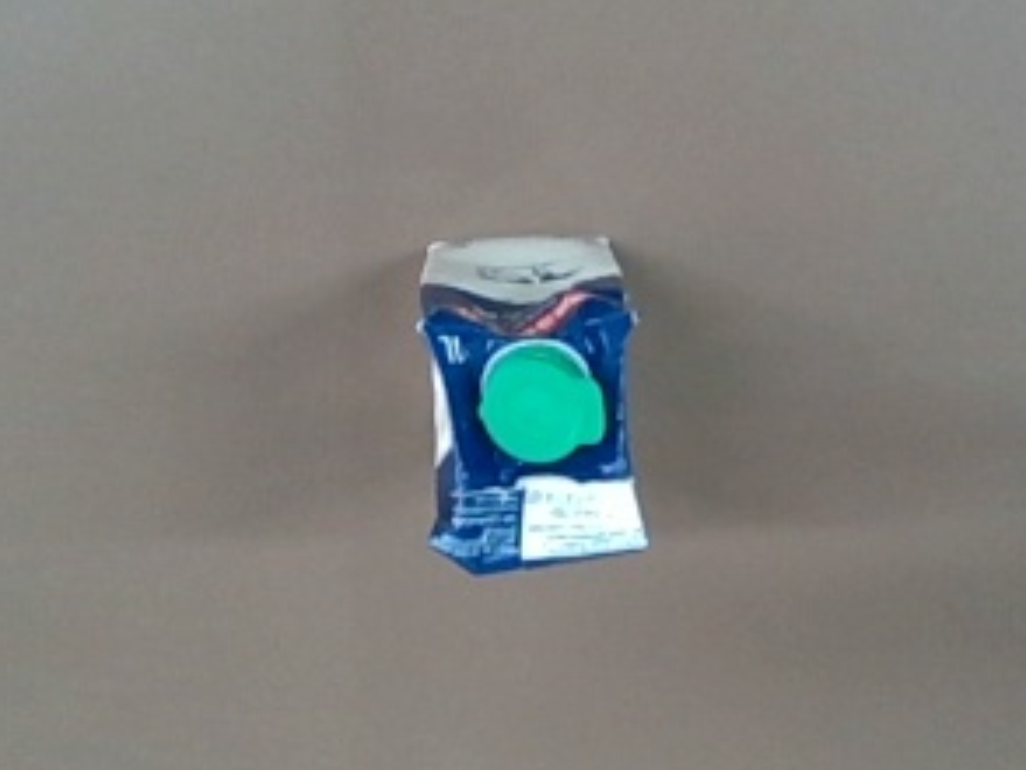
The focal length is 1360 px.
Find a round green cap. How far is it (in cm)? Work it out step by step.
Pixel: (544, 411)
Opposite edges: (481, 402), (604, 402)
Apparent size = 604 - 481 = 123 px
Physical size ≈ 3.4 cm
Distance from the camera = focal length * physical size / apparent size = 1360 * 3.4 / 123 = 37.6 cm
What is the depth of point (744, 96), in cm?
55.5
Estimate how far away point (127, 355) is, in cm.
57.1
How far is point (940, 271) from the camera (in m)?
0.573
